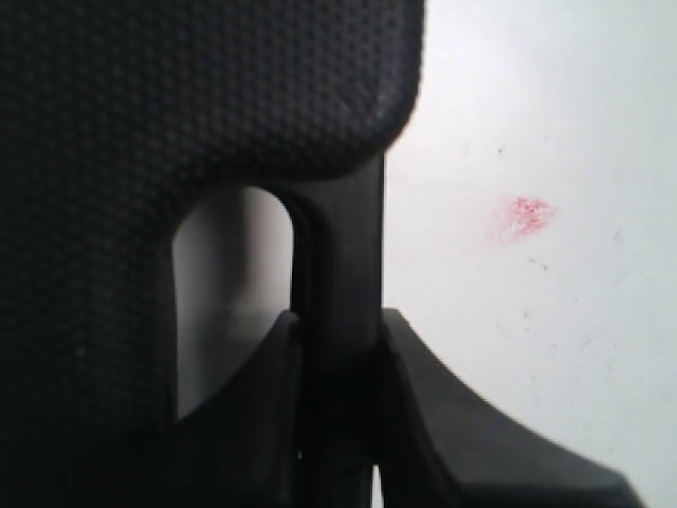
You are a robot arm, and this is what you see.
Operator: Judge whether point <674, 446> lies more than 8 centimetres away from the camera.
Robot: Yes
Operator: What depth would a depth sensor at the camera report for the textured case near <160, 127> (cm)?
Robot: The depth of the textured case near <160, 127> is 6.4 centimetres.
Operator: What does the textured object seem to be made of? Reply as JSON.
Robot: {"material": "plastic"}
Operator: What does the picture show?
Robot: A close-up of a black, dotted-texture object with an opening in it, near the dark gripper fingers, above a white surface with a red smudge and small dark specks.
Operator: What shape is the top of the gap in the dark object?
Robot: It is rounded, like an arch.
